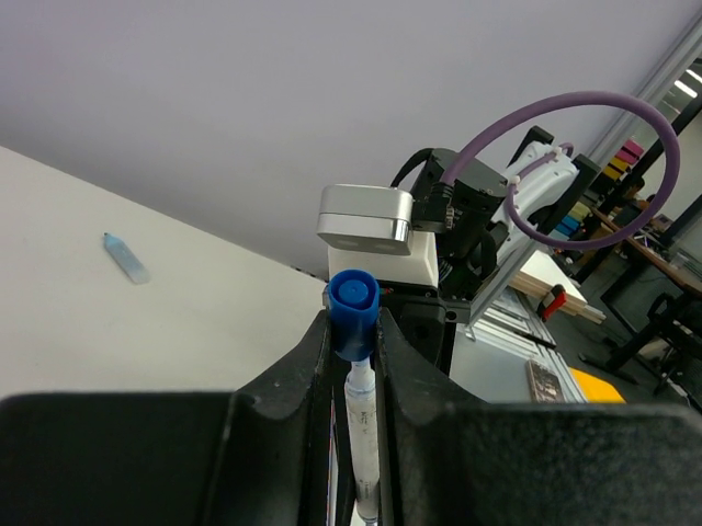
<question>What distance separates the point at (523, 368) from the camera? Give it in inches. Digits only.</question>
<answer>34.9</answer>
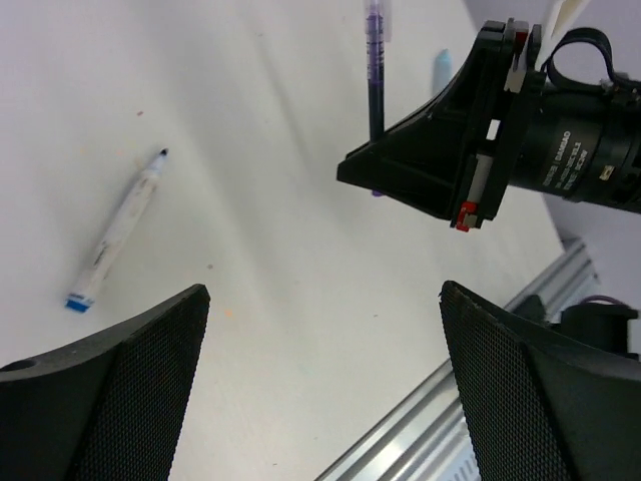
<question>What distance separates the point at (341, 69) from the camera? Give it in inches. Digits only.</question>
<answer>17.7</answer>
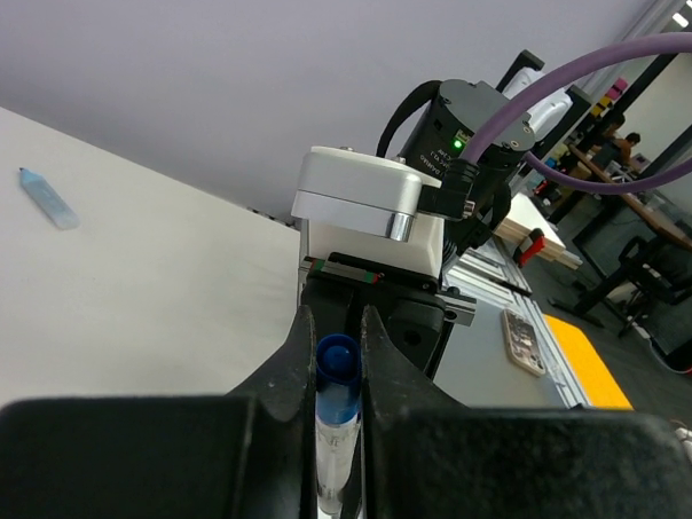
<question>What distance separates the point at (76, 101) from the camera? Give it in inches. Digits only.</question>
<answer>25.9</answer>
